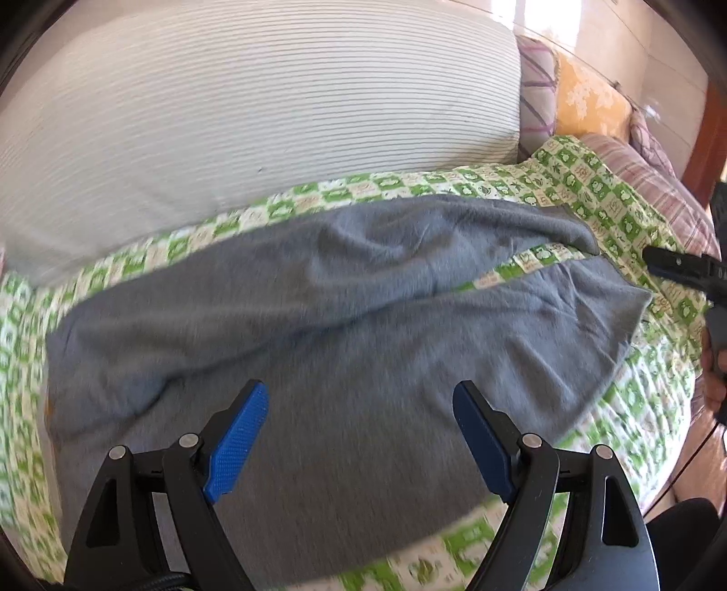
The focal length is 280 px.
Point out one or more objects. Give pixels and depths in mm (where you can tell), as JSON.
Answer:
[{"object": "green-and-white patterned bedspread", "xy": [604, 190]}, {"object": "large striped white pillow", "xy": [254, 113], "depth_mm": 326}]

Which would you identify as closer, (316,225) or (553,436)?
(553,436)

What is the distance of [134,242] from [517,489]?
562 millimetres

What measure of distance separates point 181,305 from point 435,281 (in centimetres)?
25.5

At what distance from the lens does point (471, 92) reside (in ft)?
1.338

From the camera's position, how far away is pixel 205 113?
29.0 centimetres

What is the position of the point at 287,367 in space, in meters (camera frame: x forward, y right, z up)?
(0.220, -0.059, -0.051)

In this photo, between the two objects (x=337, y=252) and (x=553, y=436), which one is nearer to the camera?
(x=553, y=436)

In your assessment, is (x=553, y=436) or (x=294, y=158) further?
(x=294, y=158)

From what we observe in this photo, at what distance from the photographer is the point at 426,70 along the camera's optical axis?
0.359 metres

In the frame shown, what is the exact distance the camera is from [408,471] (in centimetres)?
17.1

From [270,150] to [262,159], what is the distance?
20 mm

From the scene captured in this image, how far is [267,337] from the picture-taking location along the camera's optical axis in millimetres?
220

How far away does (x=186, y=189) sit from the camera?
361 millimetres

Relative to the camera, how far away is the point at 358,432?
7.45 inches

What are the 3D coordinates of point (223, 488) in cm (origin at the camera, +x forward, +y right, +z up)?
(6.3, -4.1, -5.4)

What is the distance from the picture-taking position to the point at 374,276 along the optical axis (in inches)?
10.01

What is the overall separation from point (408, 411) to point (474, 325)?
0.336 feet
